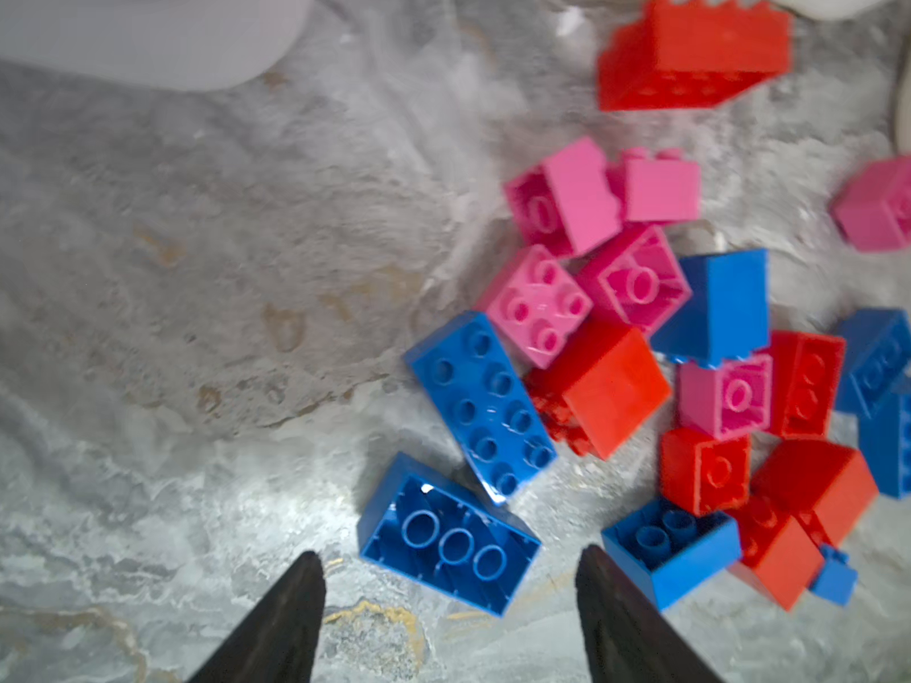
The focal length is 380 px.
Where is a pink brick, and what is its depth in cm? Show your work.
Location: (632, 280)
Edge pixels: (600, 316), (670, 249)
Size in pixels = sqrt((670 - 600)^2 + (316 - 249)^2) = 97 px
Actual size: about 3.7 cm
Depth = focal length * actual size / size in pixels = 380 * 3.7 / 97 = 14.5 cm
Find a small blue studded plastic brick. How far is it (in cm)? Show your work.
Location: (458, 361)
Edge pixels: (450, 428), (522, 384)
Size in pixels = sqrt((522 - 450)^2 + (428 - 384)^2) = 84 px
Actual size: about 3.1 cm
Depth = focal length * actual size / size in pixels = 380 * 3.1 / 84 = 14.0 cm
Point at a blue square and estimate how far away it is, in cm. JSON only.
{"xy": [671, 548], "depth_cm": 17.7}
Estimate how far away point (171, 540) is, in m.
0.132
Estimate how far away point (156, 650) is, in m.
0.135
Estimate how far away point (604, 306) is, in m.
0.150
